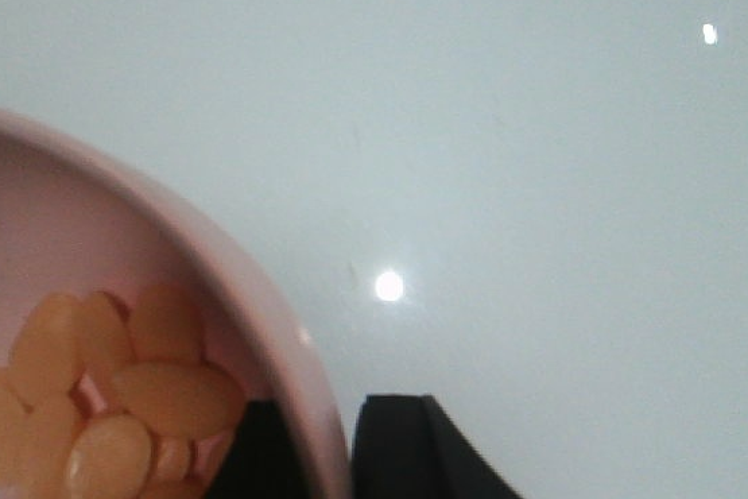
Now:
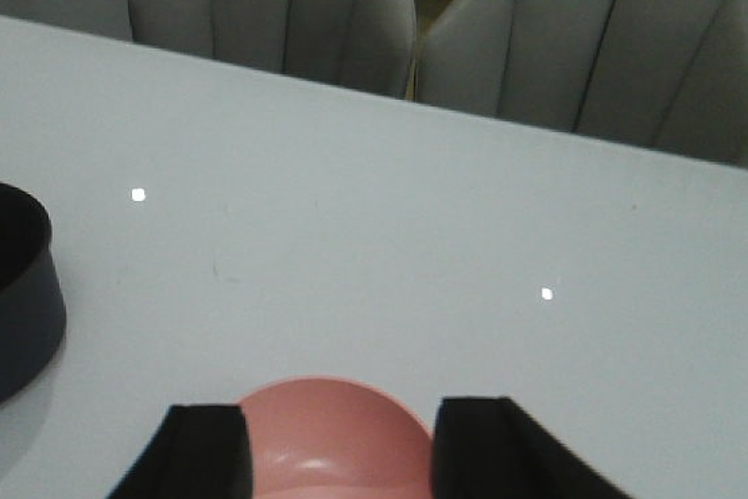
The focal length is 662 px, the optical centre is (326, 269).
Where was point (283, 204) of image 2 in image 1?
[453, 146]
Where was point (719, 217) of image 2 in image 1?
out of view
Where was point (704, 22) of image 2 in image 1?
out of view
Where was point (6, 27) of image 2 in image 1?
out of view
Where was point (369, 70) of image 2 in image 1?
out of view
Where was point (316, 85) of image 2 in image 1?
out of view
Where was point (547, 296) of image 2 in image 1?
out of view
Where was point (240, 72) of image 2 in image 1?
out of view
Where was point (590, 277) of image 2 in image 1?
out of view
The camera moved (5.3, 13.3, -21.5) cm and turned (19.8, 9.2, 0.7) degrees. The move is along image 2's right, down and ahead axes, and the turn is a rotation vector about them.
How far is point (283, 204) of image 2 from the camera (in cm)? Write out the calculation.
Match in image 1: (453, 146)
Lens distortion: small
With the camera's turn undone = (453, 146) rotated by (-19.8, -9.2, -0.7) degrees = (344, 377)
Parallax in y = 377 − 204 = 173 px
Pixels from centre = 377 − 269 = 108 px
Depth = (focal length × move down − pixels from centre × move ahead) / parallax = (662 × 13.3 − 108 × (-21.5)) / 173 = (8804.6 − (-2322)) / 173 = 11126.6 / 173 = 64.3 cm
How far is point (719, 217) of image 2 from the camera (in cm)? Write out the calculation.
Match in image 1: out of view, so can't triangulate
Estimated depth ≈ 65.1 cm
